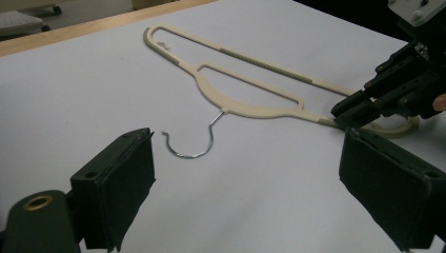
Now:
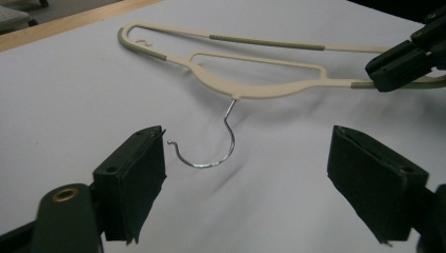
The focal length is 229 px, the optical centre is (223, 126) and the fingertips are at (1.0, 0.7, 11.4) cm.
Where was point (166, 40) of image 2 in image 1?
[183, 45]
